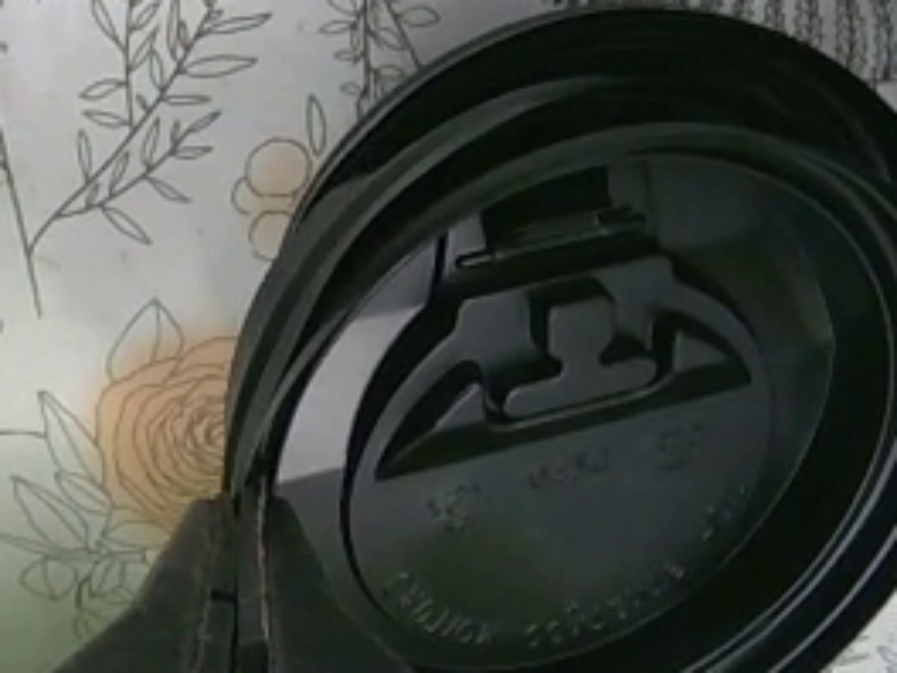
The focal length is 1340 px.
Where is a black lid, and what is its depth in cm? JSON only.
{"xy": [603, 385], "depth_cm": 16.8}
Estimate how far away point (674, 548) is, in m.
0.181
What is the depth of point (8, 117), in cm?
18.9
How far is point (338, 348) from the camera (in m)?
0.161
